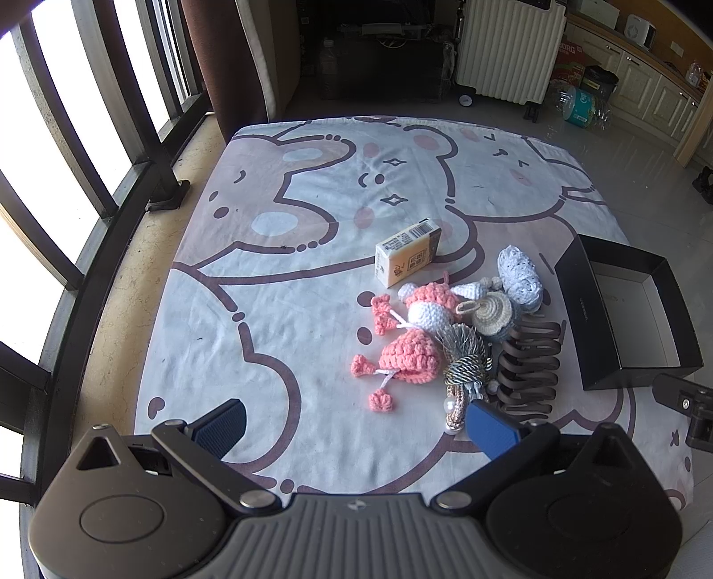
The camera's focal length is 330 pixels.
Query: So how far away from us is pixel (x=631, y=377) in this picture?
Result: 26.7 centimetres
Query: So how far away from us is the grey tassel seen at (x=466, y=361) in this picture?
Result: 28.9 centimetres
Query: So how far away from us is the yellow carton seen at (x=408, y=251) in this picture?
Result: 32.9 centimetres
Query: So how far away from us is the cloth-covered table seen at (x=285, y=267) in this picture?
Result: 38.2 centimetres
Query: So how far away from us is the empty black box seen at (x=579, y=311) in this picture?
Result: 32.4 centimetres
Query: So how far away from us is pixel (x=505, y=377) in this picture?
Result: 27.8 centimetres
